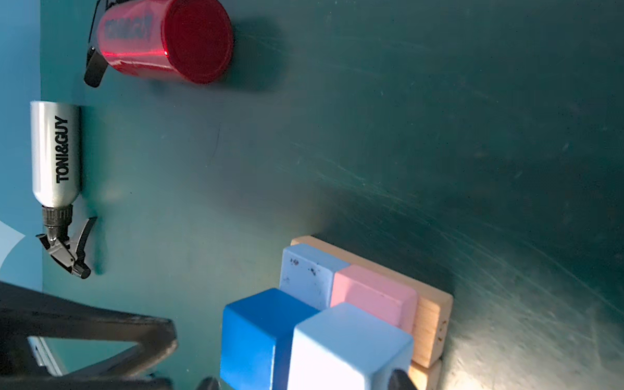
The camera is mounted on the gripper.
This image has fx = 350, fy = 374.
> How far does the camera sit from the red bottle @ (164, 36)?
~18.3 cm
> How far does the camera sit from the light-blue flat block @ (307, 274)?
~14.9 cm
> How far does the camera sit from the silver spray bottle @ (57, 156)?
~37.8 cm
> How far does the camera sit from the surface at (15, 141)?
~52.6 cm
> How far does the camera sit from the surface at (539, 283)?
~12.2 cm
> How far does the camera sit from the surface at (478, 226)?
~13.3 cm
